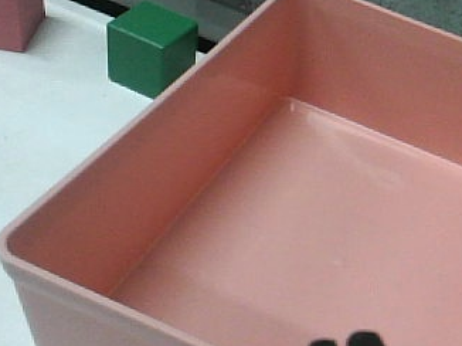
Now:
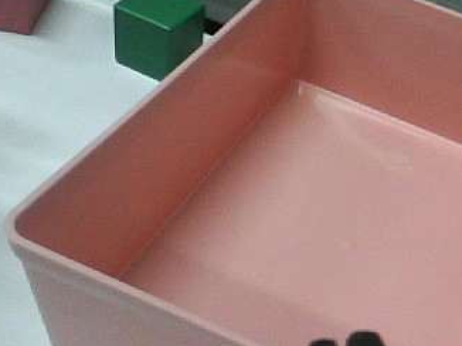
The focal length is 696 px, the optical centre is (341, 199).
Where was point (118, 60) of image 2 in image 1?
[111, 78]
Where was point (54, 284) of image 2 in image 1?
[45, 302]
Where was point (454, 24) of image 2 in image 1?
[444, 44]
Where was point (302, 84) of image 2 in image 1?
[294, 102]
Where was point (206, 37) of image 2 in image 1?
[199, 55]
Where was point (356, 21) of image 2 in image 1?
[347, 41]
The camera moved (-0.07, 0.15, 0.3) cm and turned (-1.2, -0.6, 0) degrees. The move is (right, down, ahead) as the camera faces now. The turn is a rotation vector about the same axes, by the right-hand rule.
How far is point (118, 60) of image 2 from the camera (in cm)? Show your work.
In image 1: (111, 78)
Lens distortion: small
Without the rotation = (111, 78) rotated by (1.2, 0.6, 0) degrees = (118, 63)
Disparity in y = 63 − 60 = 3 px, too small to triangulate
Depth by eye ≈ 54.0 cm
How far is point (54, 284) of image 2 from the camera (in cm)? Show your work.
In image 1: (45, 302)
Lens distortion: small
Without the rotation = (45, 302) rotated by (1.2, 0.6, 0) degrees = (54, 287)
Disparity in y = 287 − 284 = 3 px, too small to triangulate
Depth by eye ≈ 29.6 cm
